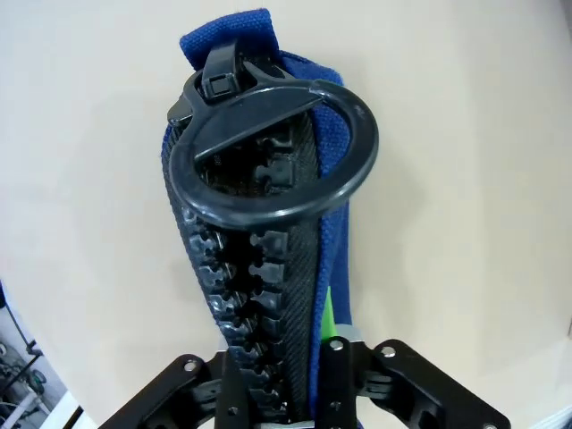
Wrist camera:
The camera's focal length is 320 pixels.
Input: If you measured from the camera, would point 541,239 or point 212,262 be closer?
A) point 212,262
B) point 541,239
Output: A
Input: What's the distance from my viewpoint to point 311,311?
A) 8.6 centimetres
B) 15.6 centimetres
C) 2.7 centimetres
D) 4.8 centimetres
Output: A
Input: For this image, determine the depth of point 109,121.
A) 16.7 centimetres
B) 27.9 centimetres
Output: A
